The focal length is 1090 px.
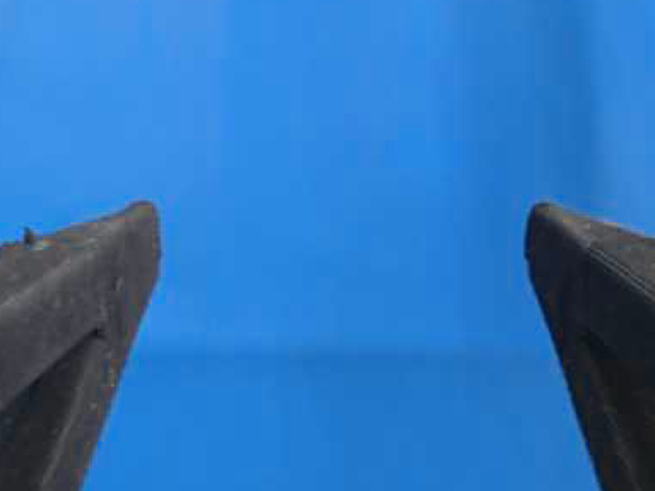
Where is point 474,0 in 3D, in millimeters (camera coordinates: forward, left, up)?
(466, -64, 106)

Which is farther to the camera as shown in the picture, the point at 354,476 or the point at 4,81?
the point at 4,81

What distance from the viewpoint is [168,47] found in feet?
1.464

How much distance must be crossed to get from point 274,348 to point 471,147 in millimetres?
115

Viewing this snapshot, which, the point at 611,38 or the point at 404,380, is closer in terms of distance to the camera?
the point at 404,380

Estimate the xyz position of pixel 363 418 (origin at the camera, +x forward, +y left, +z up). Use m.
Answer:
(0.368, -0.012, -0.058)

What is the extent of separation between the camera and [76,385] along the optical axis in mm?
140

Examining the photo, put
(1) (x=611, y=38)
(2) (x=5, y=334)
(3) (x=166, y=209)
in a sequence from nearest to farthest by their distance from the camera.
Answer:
(2) (x=5, y=334) → (3) (x=166, y=209) → (1) (x=611, y=38)

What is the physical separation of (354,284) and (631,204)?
113mm

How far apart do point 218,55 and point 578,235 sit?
322 mm

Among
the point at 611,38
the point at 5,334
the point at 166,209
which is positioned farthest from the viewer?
the point at 611,38

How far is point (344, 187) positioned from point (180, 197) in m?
0.062

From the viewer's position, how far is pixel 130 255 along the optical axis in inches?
5.98

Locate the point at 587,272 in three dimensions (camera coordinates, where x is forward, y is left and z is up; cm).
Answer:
(13.6, -3.2, -0.3)

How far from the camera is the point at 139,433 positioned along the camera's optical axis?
36.2 centimetres

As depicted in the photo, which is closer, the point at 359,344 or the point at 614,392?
the point at 614,392

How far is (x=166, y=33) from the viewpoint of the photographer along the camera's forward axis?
0.450m

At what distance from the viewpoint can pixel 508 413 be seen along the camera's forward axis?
0.371m

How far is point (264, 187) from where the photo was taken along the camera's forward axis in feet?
1.355

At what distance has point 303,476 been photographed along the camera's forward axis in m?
0.357

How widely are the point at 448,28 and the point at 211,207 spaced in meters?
0.133

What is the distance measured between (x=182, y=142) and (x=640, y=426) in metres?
0.310

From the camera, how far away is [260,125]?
0.428m
